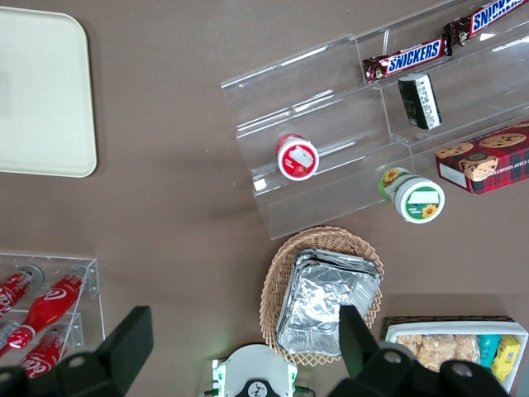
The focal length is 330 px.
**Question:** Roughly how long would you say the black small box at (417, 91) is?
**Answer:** 77 mm or so.

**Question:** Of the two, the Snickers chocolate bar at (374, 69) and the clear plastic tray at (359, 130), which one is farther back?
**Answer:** The clear plastic tray is further.

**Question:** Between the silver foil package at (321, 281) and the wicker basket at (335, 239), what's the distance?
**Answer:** roughly 91 mm

